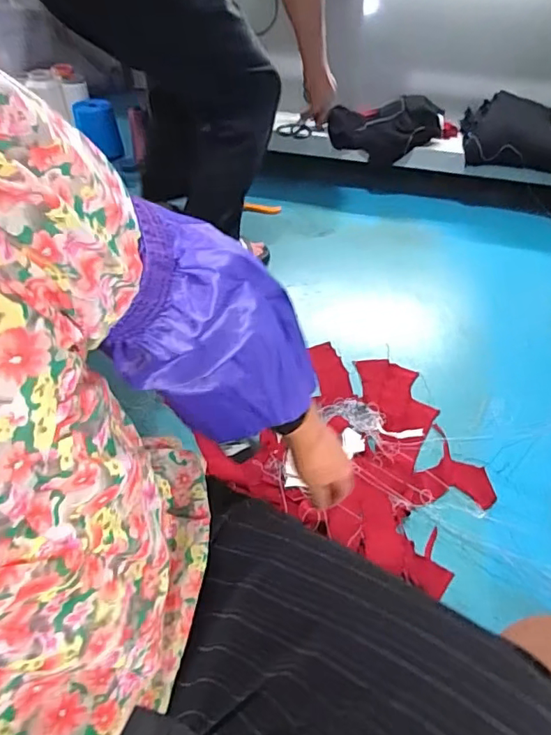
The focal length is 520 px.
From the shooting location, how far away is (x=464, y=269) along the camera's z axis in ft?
4.842

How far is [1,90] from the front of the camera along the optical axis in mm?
150

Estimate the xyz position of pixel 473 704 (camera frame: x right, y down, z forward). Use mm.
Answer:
(116, 196, 295)

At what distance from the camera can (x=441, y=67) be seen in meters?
1.644

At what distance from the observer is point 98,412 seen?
22.9cm

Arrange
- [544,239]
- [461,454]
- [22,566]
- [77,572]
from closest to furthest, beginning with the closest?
[22,566] < [77,572] < [461,454] < [544,239]

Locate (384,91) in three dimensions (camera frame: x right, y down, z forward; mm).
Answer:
(363, -897, 1678)

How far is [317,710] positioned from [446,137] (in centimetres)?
174.1

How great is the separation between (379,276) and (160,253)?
1.270m

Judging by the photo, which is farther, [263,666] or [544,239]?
[544,239]

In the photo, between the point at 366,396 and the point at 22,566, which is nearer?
the point at 22,566

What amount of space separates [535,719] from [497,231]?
5.094ft

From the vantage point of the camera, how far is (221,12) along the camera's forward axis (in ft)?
3.111

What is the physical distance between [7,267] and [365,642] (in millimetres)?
298

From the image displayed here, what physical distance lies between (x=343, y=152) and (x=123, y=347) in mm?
1538

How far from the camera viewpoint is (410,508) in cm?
84.4

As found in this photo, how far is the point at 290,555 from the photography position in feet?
1.255

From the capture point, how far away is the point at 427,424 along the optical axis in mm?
1020

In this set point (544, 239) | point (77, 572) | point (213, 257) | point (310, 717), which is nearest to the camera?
point (77, 572)

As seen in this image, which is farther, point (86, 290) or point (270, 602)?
point (270, 602)

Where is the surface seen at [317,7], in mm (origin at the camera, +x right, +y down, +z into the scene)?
(85, -687, 993)

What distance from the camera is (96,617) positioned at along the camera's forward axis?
24.3cm

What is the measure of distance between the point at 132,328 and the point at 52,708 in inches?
8.12
